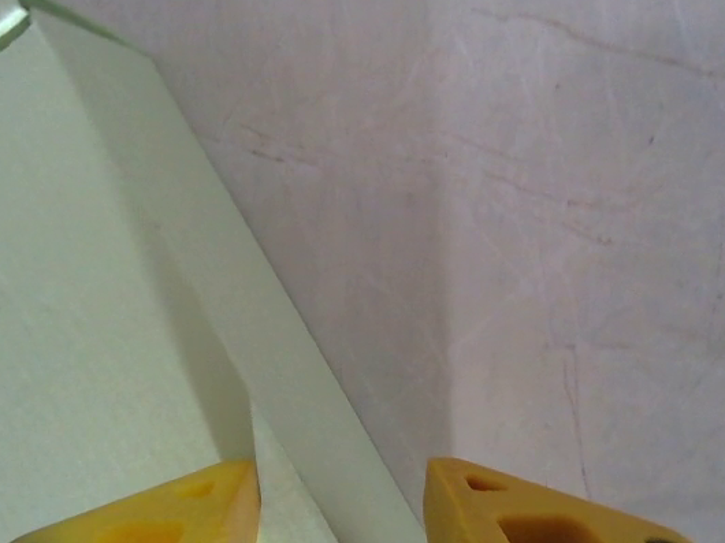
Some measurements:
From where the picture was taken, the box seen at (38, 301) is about 95 millimetres away.
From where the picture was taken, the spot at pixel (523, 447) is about 124 millimetres away.
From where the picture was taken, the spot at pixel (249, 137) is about 125 millimetres away.
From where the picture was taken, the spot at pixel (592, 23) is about 111 millimetres away.
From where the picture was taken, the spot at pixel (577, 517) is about 69 millimetres away.
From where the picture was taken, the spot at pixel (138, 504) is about 72 millimetres away.
